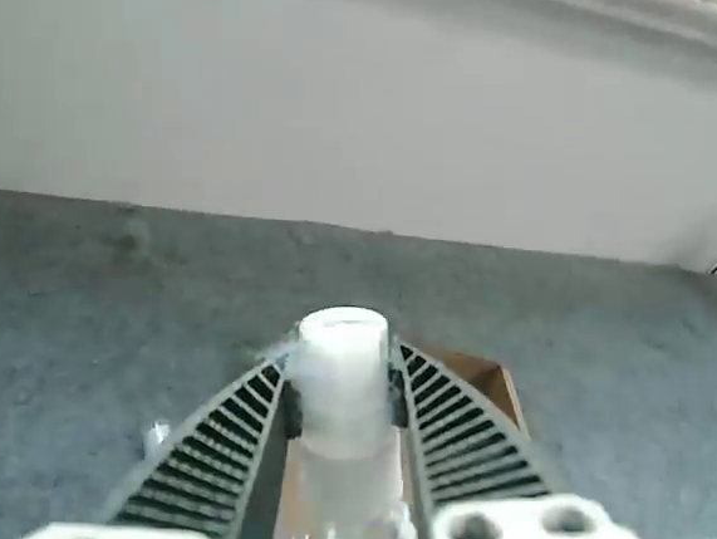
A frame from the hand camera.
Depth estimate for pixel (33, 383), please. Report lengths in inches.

13.3 in.

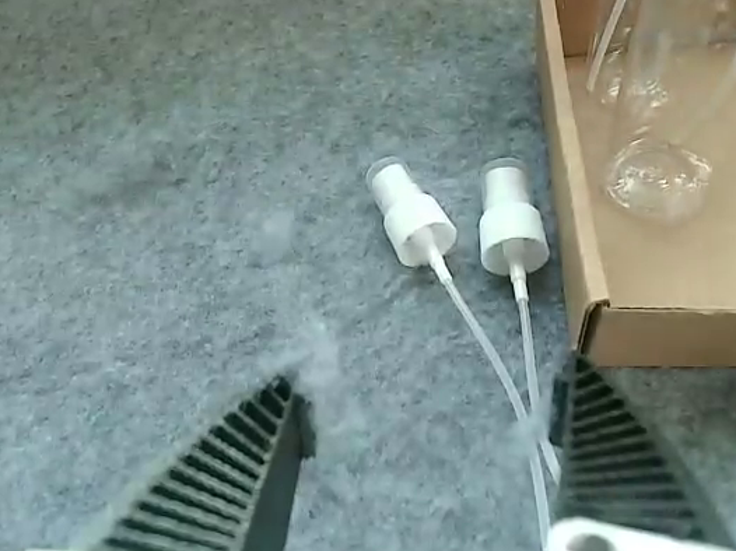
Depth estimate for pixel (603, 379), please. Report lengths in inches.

4.7 in.

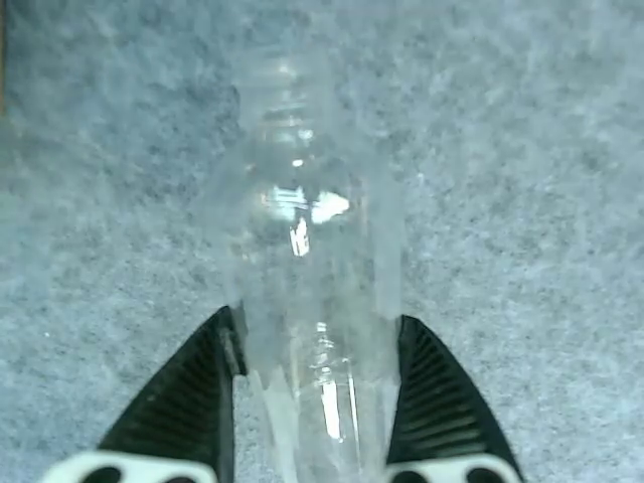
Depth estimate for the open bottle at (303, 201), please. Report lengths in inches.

4.7 in.

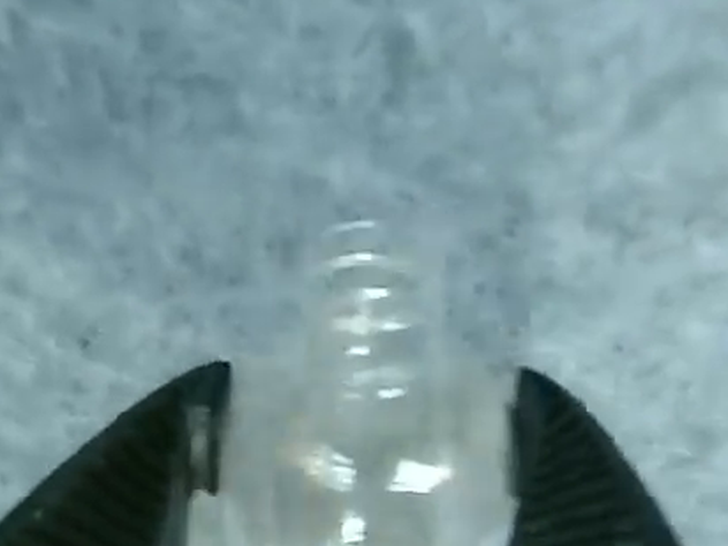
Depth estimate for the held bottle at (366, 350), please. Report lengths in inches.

5.0 in.

